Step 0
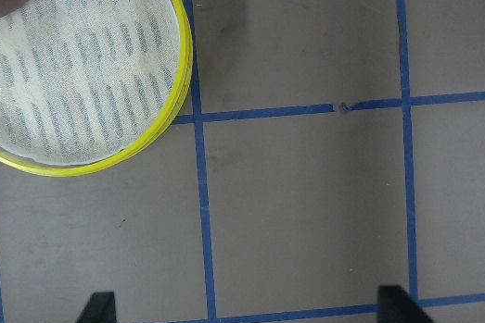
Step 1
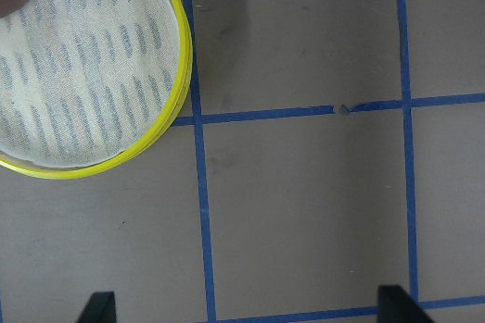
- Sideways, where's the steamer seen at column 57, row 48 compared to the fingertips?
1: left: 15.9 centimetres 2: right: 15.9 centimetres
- 1
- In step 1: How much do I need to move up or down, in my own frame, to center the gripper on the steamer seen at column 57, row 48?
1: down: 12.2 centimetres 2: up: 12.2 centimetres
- 2
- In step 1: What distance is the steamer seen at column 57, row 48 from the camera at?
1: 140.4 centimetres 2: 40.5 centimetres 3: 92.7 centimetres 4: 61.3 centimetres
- 2
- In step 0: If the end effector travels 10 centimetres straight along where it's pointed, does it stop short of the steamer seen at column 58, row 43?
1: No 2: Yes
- 2
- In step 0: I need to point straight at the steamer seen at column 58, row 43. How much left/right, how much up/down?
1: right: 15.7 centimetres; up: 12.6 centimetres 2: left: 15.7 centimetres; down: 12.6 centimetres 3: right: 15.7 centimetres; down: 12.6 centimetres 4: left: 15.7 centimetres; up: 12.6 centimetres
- 4
